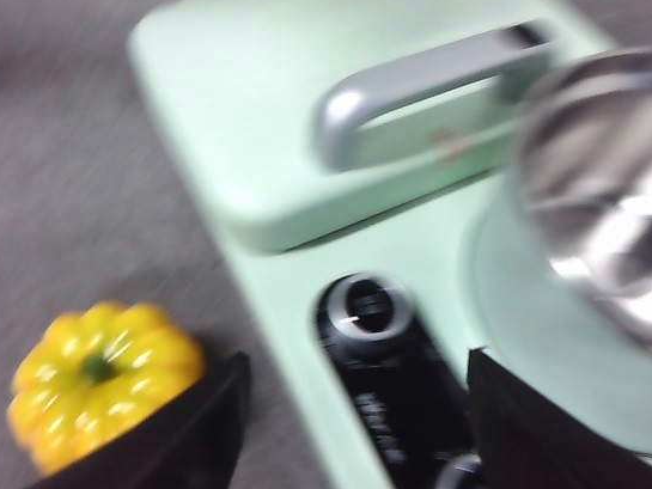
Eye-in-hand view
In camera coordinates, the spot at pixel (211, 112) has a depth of 0.273m.
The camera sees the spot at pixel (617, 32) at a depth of 0.462m.
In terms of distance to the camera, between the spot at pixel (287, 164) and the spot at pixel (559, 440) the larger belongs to the spot at pixel (287, 164).
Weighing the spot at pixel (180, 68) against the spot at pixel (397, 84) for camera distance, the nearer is the spot at pixel (397, 84).
